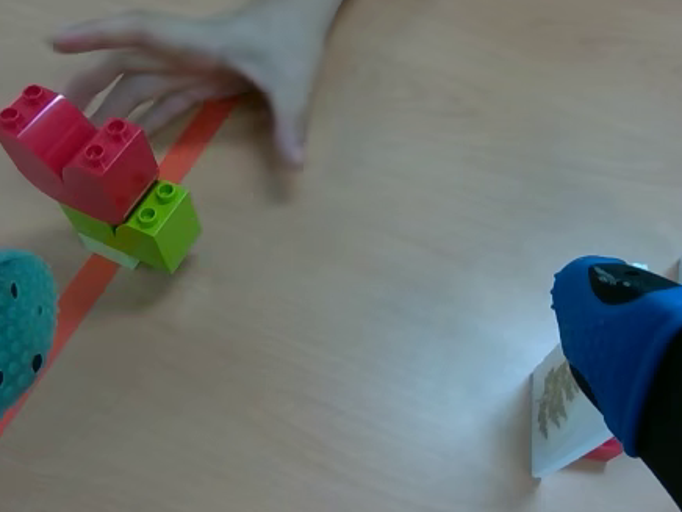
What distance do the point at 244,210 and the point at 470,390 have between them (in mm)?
170

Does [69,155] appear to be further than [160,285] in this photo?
No

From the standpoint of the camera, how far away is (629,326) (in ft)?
0.294

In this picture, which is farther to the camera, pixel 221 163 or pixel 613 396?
pixel 221 163

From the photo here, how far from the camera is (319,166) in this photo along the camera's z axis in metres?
0.392

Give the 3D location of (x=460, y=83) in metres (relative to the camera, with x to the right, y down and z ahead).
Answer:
(0.085, -0.121, 0.430)

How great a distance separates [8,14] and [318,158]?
277 mm

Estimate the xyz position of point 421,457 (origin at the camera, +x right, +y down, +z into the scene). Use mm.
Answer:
(40, 99, 297)

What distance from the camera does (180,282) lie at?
35.0cm

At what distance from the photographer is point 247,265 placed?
35.5 cm

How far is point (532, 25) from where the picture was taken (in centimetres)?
46.2

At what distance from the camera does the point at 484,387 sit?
0.315 meters

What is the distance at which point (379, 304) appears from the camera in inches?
13.42

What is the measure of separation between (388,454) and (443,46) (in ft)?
0.981

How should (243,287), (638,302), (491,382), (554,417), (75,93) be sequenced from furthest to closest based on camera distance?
(75,93) > (243,287) > (491,382) > (554,417) > (638,302)

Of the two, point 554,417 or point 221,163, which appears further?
point 221,163

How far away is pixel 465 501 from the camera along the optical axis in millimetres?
286

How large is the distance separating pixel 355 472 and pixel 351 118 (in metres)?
0.230

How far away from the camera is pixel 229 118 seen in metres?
0.414

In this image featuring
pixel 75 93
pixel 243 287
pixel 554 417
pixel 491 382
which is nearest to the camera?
pixel 554 417

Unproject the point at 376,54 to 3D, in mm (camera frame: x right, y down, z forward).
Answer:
(26, -147, 446)

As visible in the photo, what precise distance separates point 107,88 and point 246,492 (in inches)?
11.35

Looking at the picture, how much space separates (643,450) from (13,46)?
49.6cm
